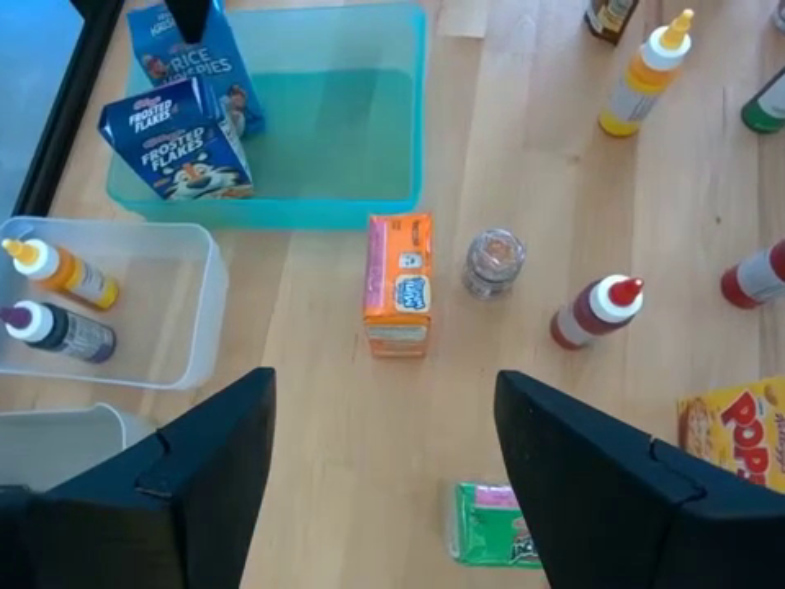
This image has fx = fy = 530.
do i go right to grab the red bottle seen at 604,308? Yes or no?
yes
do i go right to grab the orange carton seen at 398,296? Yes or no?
yes
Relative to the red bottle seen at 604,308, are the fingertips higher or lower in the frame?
In the frame, the fingertips appear lower than the red bottle seen at 604,308.
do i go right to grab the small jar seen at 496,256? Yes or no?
yes
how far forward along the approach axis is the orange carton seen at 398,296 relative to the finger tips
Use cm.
Roughly 19.7 cm ahead of the tips.
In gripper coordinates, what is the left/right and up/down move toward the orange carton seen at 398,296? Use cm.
Shift 2.6 cm right and 4.9 cm down.
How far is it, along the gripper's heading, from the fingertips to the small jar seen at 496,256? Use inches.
The small jar seen at 496,256: 10.7 in.
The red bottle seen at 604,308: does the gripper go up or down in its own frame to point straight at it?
The gripper should go down.
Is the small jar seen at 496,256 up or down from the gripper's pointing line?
It's down.
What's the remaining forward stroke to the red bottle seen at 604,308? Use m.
The red bottle seen at 604,308: 0.207 m.
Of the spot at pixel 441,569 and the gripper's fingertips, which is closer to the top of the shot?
The gripper's fingertips are closer to the top edge than the spot at pixel 441,569.
